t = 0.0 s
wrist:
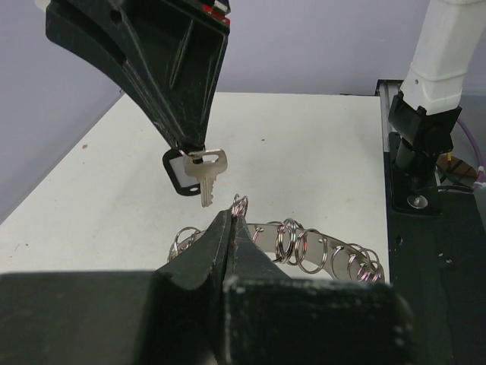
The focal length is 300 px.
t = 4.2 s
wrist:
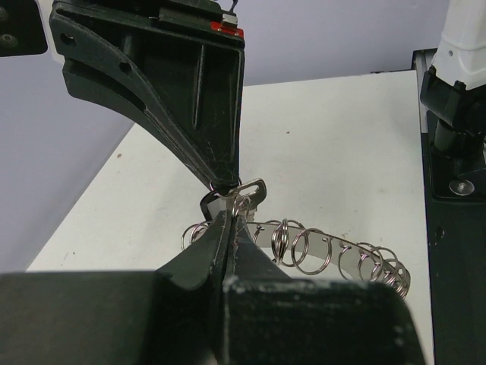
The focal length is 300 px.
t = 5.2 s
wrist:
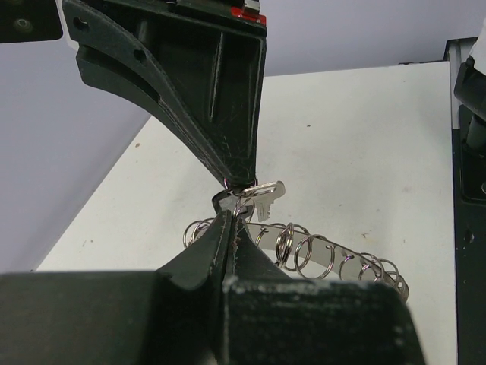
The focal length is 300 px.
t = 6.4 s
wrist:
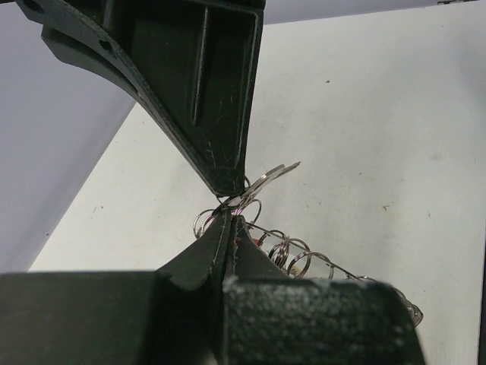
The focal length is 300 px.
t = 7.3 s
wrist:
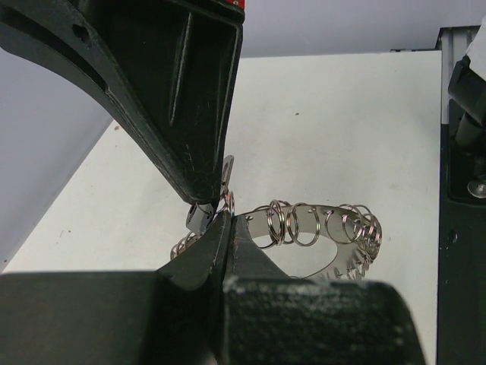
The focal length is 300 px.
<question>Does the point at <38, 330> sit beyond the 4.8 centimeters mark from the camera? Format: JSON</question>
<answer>{"result": false}</answer>
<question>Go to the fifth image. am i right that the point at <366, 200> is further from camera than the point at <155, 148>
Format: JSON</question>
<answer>{"result": true}</answer>
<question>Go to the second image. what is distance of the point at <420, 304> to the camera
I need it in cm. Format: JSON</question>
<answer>{"result_cm": 35.0}</answer>
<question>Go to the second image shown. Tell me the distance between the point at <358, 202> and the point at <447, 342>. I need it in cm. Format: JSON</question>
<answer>{"result_cm": 20.7}</answer>
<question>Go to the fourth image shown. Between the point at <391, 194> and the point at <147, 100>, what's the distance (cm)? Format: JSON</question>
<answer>{"result_cm": 36.0}</answer>
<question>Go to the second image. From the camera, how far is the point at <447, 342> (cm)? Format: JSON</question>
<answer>{"result_cm": 31.9}</answer>
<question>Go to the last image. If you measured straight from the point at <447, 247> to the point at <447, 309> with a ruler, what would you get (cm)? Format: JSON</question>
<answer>{"result_cm": 7.7}</answer>
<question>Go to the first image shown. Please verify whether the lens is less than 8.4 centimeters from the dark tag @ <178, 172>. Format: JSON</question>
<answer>{"result": false}</answer>
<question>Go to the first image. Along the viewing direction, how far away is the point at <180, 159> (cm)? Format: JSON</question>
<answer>{"result_cm": 17.0}</answer>
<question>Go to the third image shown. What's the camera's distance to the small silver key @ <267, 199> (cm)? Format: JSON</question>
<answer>{"result_cm": 16.0}</answer>
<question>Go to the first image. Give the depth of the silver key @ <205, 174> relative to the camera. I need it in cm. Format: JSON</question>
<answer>{"result_cm": 17.1}</answer>
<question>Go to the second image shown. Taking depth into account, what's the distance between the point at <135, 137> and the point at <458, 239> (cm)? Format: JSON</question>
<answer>{"result_cm": 72.1}</answer>
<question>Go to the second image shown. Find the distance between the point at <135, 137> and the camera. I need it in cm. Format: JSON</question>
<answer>{"result_cm": 78.9}</answer>
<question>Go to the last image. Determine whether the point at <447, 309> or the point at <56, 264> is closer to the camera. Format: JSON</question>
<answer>{"result": "point at <447, 309>"}</answer>
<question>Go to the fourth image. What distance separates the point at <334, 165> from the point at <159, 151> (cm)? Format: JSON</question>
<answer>{"result_cm": 35.1}</answer>
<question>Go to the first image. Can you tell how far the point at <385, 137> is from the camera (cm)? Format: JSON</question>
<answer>{"result_cm": 59.8}</answer>
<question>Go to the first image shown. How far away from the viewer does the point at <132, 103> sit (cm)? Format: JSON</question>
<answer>{"result_cm": 83.1}</answer>
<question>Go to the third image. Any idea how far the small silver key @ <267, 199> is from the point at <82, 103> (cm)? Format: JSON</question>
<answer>{"result_cm": 69.5}</answer>
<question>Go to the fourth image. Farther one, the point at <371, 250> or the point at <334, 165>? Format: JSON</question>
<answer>{"result": "point at <334, 165>"}</answer>
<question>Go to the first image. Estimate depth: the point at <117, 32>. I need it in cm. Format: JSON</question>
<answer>{"result_cm": 16.0}</answer>
